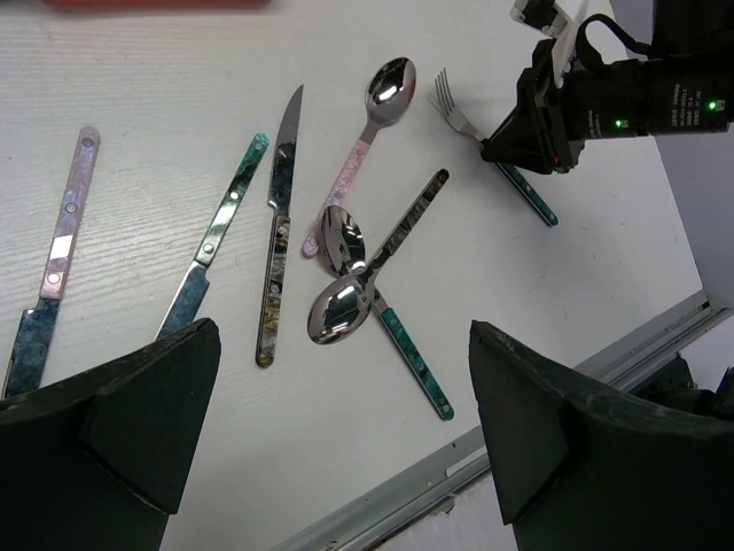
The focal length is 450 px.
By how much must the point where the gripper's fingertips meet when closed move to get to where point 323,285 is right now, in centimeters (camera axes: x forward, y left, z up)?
(21.5, 2.2, 1.2)

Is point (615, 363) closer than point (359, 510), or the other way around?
point (359, 510)

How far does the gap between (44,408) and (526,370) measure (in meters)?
0.093

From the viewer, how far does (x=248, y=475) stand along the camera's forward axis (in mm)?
315

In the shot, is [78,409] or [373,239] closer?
[78,409]

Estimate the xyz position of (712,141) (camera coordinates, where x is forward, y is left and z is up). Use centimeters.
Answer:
(64.3, -51.2, 19.9)

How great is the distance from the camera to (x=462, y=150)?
0.462 metres

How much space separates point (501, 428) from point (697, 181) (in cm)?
75.2

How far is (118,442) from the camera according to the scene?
8.9cm

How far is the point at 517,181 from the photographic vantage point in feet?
1.595

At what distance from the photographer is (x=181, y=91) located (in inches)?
13.12

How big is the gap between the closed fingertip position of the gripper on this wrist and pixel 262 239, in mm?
213

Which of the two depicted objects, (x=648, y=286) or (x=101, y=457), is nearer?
(x=101, y=457)

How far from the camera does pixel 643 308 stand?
0.573 metres

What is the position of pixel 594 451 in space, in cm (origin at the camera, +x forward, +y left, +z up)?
(6.9, -3.6, -2.6)

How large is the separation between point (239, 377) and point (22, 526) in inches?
10.18

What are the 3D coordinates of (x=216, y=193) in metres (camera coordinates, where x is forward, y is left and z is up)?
(0.334, 0.106, 0.064)

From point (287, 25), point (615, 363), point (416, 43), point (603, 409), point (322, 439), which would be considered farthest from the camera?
point (615, 363)

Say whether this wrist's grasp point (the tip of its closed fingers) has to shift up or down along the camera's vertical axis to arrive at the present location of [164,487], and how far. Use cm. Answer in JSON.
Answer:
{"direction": "down", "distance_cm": 3.4}

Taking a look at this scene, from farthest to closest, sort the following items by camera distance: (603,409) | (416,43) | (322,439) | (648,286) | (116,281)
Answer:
(648,286) → (416,43) → (322,439) → (116,281) → (603,409)

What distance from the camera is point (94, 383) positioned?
9.0 centimetres

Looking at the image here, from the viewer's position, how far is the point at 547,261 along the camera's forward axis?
49.8 cm

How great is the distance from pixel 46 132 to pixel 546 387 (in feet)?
1.089

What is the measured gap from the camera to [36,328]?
26.7 cm

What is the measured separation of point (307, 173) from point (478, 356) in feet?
0.894

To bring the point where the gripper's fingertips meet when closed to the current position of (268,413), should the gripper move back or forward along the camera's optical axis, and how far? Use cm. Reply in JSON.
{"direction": "forward", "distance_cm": 17.8}

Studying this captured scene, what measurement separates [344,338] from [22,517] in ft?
0.985
